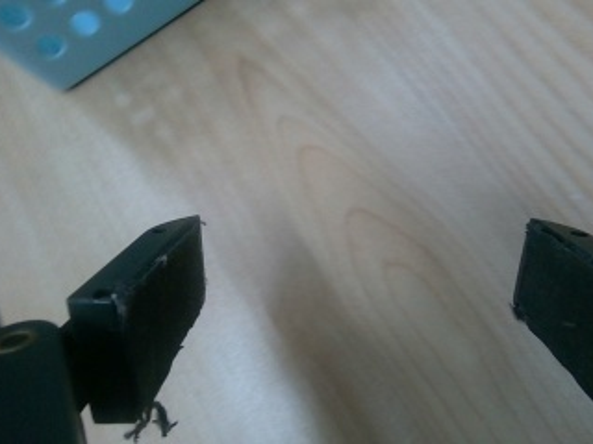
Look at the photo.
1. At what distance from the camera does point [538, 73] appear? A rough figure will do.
About 14 cm from the camera.
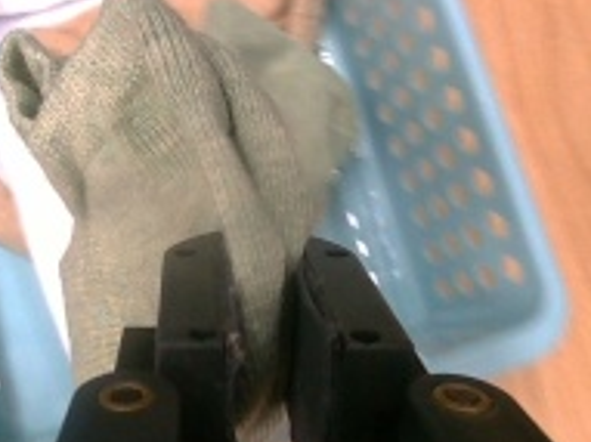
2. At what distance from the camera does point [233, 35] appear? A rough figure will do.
About 25 cm from the camera.
